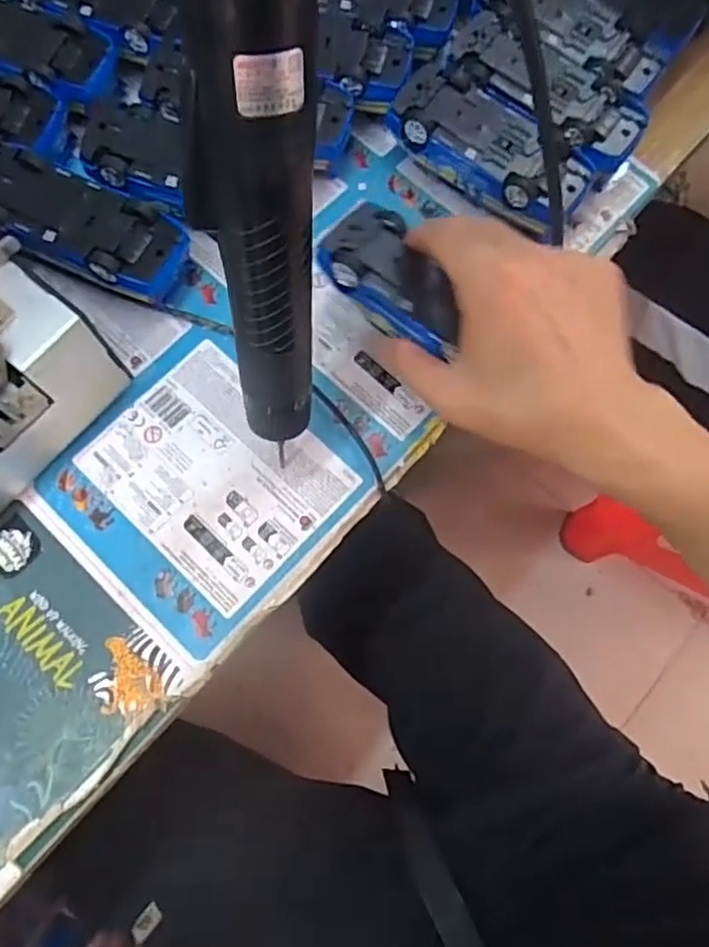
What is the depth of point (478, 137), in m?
0.374
